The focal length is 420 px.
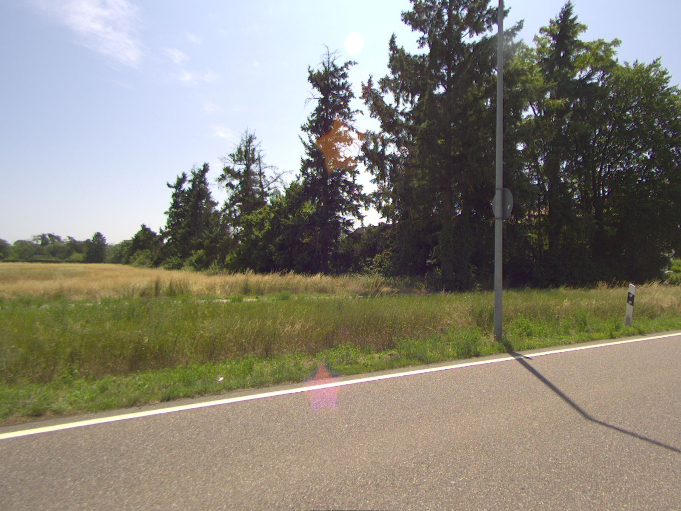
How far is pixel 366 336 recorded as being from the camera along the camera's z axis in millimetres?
7536

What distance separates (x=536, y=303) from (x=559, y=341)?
271cm

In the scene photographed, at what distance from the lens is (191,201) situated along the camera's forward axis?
74.3m

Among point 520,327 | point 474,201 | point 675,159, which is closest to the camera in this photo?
point 520,327

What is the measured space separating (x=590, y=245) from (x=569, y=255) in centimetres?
515

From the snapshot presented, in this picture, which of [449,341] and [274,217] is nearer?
[449,341]

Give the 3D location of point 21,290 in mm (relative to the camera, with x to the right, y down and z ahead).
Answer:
(-12010, 1251, 15984)

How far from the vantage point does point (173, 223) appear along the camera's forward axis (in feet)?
263

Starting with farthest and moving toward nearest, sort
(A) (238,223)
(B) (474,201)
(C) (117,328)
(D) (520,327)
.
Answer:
(A) (238,223) → (B) (474,201) → (D) (520,327) → (C) (117,328)

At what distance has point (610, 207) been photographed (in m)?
29.9

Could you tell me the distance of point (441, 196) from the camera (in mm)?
26052

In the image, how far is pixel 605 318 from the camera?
31.7ft

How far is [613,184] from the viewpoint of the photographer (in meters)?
31.1

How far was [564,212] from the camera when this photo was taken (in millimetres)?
29529

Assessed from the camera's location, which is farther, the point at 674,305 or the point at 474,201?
the point at 474,201

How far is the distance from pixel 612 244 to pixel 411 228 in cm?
1645

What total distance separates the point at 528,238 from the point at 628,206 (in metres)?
6.77

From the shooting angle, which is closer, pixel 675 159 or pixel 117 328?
pixel 117 328

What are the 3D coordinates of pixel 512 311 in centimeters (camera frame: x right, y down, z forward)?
(412, 131, 998)

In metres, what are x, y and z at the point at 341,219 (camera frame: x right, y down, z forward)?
(0.04, -3.51, 42.67)

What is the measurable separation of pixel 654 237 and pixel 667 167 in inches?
189

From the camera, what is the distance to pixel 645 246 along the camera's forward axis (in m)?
31.4

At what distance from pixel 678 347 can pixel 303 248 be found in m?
35.7
